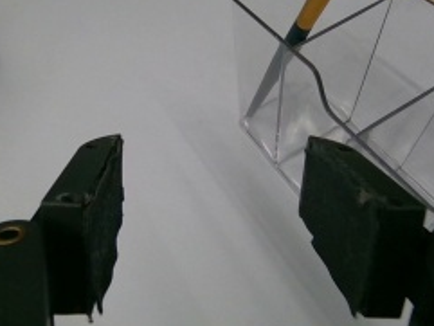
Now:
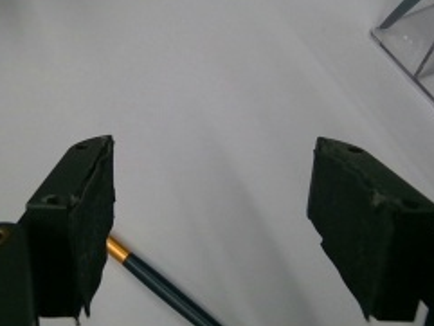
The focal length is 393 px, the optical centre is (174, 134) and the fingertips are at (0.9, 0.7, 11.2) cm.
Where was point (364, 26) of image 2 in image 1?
[234, 116]
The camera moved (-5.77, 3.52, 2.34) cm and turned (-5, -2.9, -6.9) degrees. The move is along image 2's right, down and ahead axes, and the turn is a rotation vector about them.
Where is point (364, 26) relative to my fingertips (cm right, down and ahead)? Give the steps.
Match in image 1: (234, 116)
Lens distortion: small
With the camera's turn undone = (234, 116) rotated by (5, 2.9, 6.9) degrees = (259, 90)
Parallax in x = 259 - 364 = -105 px
Pixels from centre = 259 - 174 = 85 px
Depth = (focal length * move right - pixels from centre * move ahead) / parallax = (393 * (-5.77) - 85 * 2.34) / (-105) = (-2267.61 - 198.9) / (-105) = -2466.51 / (-105) = 23.5 cm
Right of the camera: about 11.5 cm
Down from the camera: about -6.6 cm
From the fingertips = (right, down, depth) - fingertips = (11.5, -6.6, 23.5) - (0.9, 0.7, 11.2) = (10.6, -7.3, 12.3) cm
Would closing now pinch that exact spot? no
